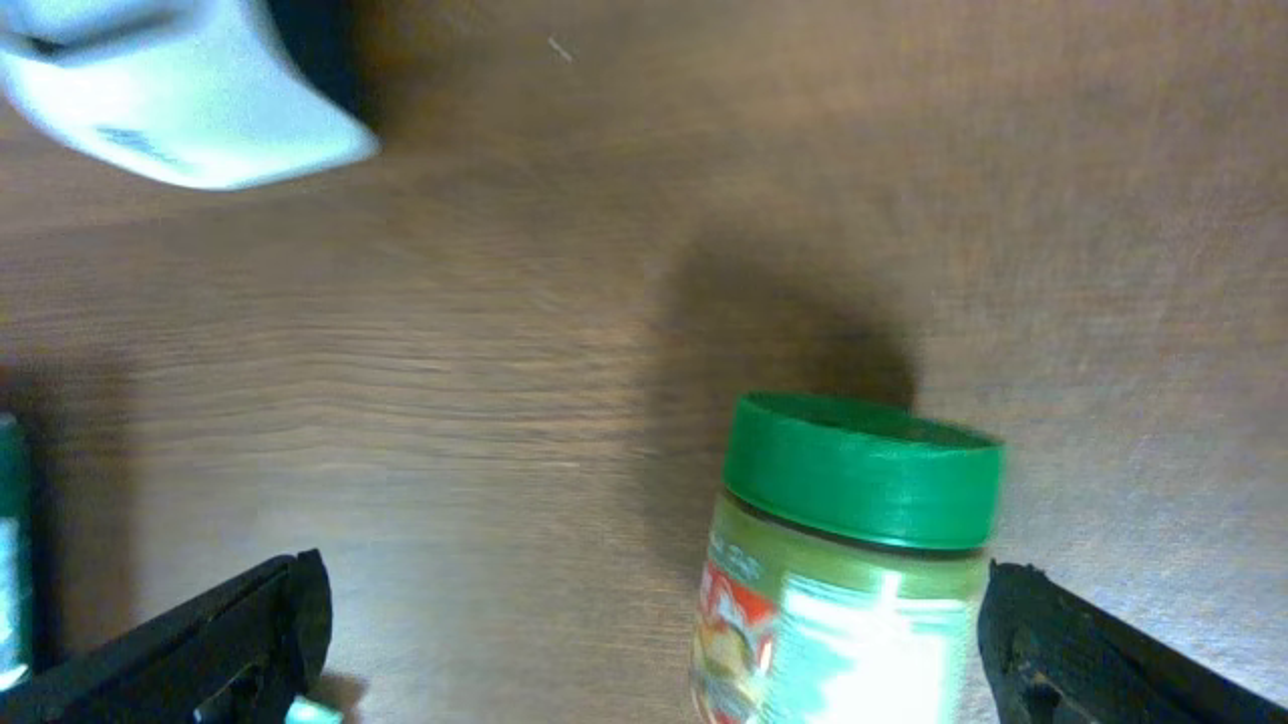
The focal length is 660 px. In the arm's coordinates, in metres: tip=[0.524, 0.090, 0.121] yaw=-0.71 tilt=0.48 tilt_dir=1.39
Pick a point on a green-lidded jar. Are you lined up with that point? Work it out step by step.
Green-lidded jar: at (848, 566)
Spot straight below the gripper: (735, 458)
Gap right in the picture ≈ 0.032 m
Gap up in the picture ≈ -0.008 m
Picture right, in the arm's axes = (cos(yaw), sin(yaw)) = (cos(-0.71), sin(-0.71)) = (0.758, -0.652)
Picture up, in the arm's axes = (-sin(yaw), cos(yaw)) = (0.652, 0.758)
Move = gap right × picture right + gap up × picture up = 0.032 × (0.758, -0.652) + (-0.008) × (0.652, 0.758) = (0.019, -0.027) m
Target = tip + move = (0.524, 0.090) + (0.019, -0.027) = (0.543, 0.063) m
Distance to move = √(0.019² + (-0.027)²) = 0.033 m
Lined up (within 0.02 m)? 0.033 ≥ 0.02, so no
